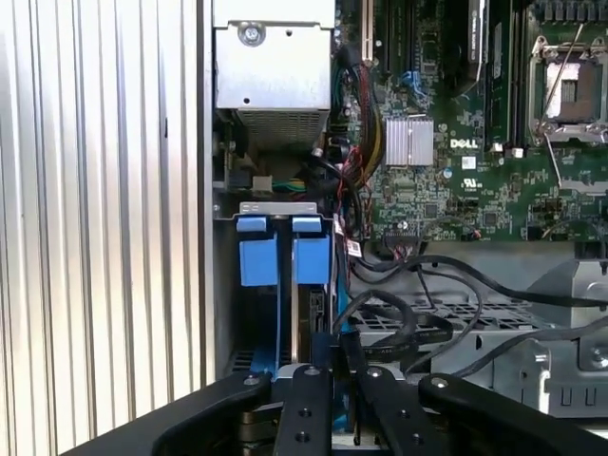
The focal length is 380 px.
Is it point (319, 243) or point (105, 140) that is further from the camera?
point (105, 140)

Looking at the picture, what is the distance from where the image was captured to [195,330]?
36.9 centimetres

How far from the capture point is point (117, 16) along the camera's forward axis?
352 mm

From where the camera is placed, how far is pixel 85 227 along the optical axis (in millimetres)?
358

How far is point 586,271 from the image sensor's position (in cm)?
28.4

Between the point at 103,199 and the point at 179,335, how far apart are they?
5.92 inches

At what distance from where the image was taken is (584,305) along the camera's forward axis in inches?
10.86

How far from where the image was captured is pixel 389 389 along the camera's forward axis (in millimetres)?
96

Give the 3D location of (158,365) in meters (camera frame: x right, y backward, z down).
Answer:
(-0.143, -0.368, 0.130)

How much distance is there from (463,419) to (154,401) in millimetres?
357

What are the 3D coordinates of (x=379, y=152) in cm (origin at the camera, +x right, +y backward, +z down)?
(5.9, -28.9, -6.2)

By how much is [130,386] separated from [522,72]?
0.479 metres

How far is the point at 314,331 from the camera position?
0.225 meters

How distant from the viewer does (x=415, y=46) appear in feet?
1.131

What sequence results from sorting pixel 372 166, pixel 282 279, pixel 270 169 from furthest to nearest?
1. pixel 270 169
2. pixel 372 166
3. pixel 282 279

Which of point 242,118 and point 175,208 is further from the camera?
point 175,208

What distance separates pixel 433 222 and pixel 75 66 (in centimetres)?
36.8

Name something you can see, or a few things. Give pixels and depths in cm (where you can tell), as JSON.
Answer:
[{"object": "blue clips", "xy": [310, 260], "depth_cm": 21.7}, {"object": "disk", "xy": [318, 328]}]
